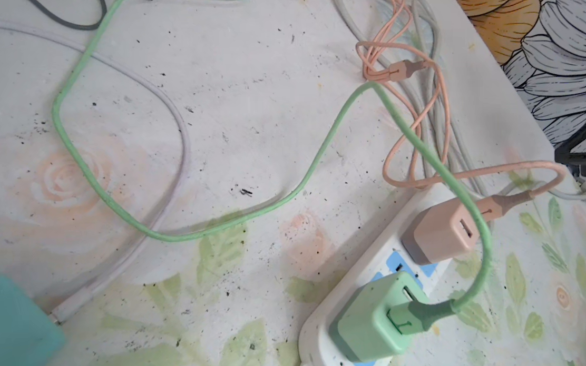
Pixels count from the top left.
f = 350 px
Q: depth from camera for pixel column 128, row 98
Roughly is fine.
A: The depth is 0.25 meters.
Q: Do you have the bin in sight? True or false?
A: False.
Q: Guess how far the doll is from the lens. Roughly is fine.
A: The camera can't see the doll from here.
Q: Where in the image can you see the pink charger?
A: column 442, row 234
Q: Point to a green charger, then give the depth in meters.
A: column 368, row 320, 0.18 meters
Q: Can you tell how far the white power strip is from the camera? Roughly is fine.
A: It's 0.20 meters away.
